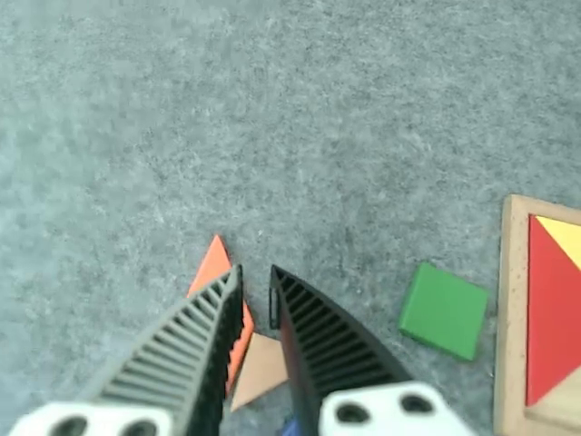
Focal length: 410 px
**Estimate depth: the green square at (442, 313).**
194 mm

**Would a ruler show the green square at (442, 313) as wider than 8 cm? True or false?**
false

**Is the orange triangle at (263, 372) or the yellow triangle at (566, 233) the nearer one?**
the orange triangle

